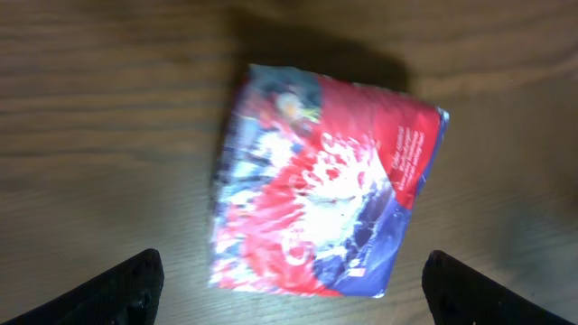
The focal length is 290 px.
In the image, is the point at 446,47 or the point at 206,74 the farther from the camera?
the point at 446,47

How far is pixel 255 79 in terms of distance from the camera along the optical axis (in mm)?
142

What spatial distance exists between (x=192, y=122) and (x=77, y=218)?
97 millimetres

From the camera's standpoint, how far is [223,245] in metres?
0.16

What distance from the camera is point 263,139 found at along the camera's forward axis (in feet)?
0.47

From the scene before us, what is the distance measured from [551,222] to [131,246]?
1.178ft

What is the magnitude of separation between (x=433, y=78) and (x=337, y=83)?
0.335 feet

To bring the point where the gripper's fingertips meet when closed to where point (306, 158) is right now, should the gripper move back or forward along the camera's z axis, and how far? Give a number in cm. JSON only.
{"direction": "forward", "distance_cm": 5.3}

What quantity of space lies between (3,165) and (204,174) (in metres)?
0.12

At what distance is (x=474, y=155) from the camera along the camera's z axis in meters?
0.24

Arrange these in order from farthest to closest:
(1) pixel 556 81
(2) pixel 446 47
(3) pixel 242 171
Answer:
1. (1) pixel 556 81
2. (2) pixel 446 47
3. (3) pixel 242 171

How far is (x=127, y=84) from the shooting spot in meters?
0.17

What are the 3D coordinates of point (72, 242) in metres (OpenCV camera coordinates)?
(-0.143, 0.052, 0.191)

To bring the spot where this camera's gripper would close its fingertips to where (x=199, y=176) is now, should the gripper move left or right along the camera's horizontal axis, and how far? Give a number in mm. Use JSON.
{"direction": "left", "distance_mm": 61}

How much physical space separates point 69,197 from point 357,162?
178mm

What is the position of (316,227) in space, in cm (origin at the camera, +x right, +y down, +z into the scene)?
(1.4, 3.4, 15.6)

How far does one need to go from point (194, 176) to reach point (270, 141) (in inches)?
3.05

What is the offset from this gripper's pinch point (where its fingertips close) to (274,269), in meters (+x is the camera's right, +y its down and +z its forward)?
(-0.008, 0.025, 0.065)

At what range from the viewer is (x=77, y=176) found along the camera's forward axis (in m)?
0.18

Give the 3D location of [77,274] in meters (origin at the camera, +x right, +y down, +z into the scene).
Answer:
(-0.145, 0.076, 0.197)

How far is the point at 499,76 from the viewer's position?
0.22 meters

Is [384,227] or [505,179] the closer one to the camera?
[384,227]

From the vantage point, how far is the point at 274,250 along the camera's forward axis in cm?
15.7

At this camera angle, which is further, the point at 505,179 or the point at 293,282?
the point at 505,179

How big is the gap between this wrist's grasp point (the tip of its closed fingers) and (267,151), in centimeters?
6.4

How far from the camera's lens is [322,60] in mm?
193

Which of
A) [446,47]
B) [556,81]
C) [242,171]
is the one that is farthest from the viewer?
[556,81]
